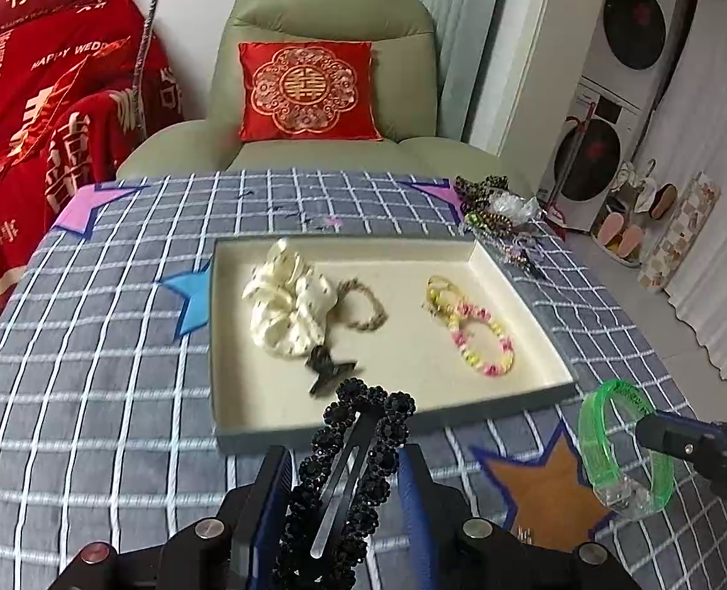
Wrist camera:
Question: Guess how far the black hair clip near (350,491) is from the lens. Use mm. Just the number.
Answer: 103

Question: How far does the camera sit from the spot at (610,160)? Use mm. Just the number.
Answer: 1749

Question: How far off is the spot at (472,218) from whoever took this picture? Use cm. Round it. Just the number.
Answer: 52

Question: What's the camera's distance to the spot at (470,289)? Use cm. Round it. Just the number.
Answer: 41

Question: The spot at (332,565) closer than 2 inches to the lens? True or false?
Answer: False

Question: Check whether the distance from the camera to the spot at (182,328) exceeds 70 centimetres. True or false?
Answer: False

